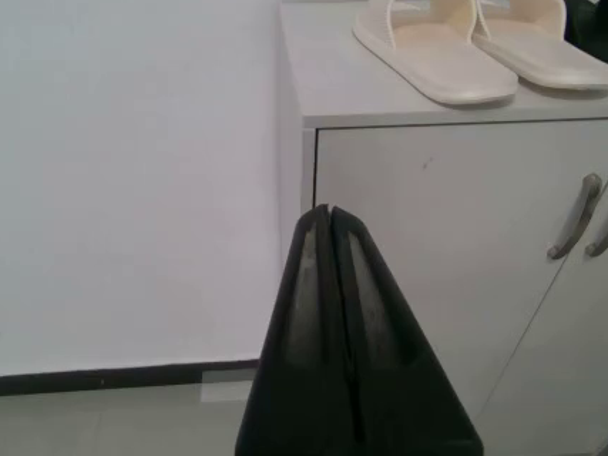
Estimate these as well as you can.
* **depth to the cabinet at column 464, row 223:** 359 mm
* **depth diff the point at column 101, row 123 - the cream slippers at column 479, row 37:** 192 mm
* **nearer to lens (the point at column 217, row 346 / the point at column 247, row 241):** the point at column 247, row 241
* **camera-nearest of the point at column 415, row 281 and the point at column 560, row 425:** the point at column 415, row 281
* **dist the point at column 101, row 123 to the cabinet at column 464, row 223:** 426 mm
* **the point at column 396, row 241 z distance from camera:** 360 mm
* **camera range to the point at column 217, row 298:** 747 mm
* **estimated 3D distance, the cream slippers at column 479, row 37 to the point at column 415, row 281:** 195 mm
